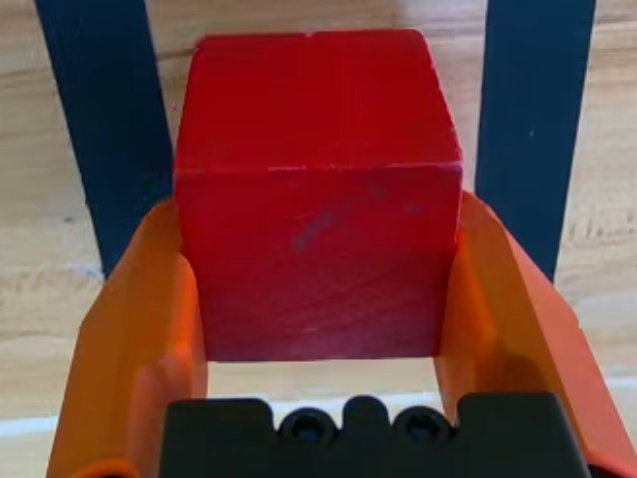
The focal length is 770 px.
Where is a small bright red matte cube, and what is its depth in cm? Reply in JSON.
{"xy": [317, 187], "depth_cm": 10.4}
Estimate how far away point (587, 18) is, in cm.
14.1
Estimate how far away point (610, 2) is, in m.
0.139
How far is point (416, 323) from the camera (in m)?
0.118
